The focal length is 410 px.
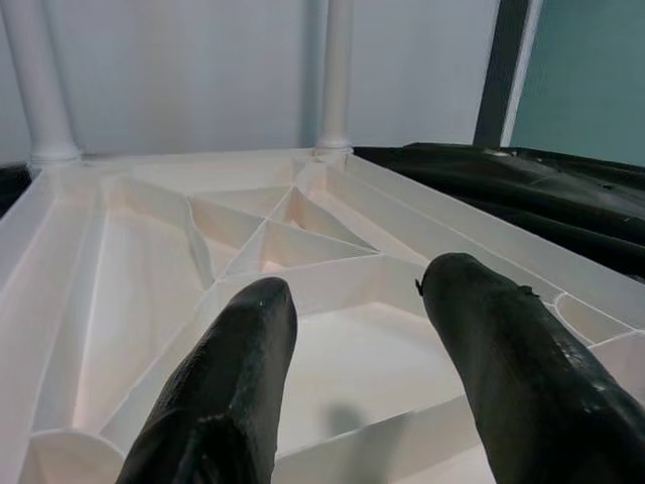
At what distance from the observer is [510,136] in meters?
0.806

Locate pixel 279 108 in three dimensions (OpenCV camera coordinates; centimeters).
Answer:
(-6.6, -18.7, 57.3)

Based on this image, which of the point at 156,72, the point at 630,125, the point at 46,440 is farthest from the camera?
the point at 630,125

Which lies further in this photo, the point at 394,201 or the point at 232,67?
the point at 232,67

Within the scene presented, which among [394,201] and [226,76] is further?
[226,76]

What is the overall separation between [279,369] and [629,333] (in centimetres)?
16.3

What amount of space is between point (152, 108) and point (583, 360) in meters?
0.552

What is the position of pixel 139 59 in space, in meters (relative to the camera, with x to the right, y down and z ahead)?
(-0.225, -0.219, 0.488)

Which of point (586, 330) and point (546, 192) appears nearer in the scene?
point (586, 330)

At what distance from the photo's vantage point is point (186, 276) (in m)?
0.254

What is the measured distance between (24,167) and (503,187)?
486mm

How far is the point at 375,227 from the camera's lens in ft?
1.131

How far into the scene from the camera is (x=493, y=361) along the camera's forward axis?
7.0cm

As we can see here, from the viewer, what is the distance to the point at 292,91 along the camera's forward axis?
1.875 ft

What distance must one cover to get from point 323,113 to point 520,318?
0.463m

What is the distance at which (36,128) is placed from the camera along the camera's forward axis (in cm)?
36.3

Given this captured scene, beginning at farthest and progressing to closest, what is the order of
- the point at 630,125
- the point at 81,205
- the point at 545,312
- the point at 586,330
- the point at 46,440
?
the point at 630,125 > the point at 81,205 > the point at 586,330 > the point at 46,440 > the point at 545,312

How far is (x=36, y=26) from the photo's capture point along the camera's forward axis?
340 millimetres

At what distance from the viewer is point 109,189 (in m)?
0.351

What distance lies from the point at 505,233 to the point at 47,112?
0.395 metres

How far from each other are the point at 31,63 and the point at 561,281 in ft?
1.447

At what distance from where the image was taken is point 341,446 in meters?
0.110

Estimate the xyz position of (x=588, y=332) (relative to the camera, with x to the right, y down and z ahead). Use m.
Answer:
(0.122, 0.042, 0.189)
